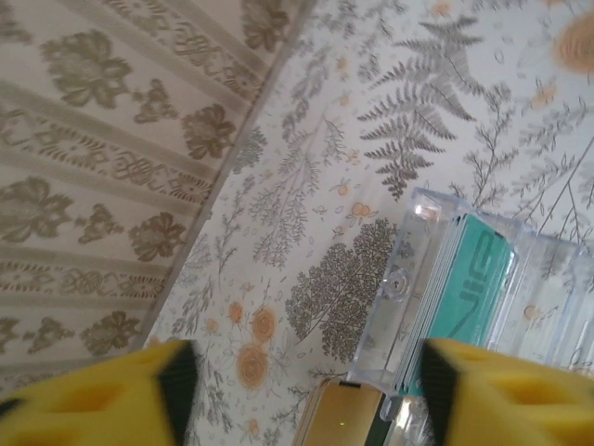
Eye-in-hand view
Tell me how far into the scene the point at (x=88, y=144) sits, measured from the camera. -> 34.3cm
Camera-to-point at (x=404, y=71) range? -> 31.3cm
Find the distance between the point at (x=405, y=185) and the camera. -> 29.2cm
